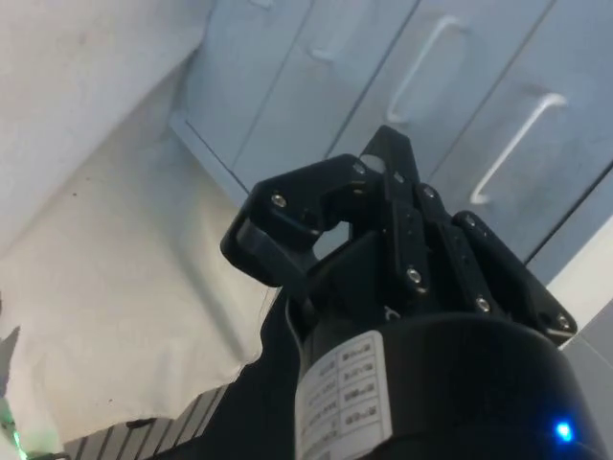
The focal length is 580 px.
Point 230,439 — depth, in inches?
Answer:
43.1 inches
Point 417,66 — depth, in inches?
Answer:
13.9 inches
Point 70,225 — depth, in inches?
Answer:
21.8 inches
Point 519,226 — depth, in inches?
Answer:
12.5 inches
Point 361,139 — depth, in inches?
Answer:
15.4 inches
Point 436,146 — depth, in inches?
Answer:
13.8 inches
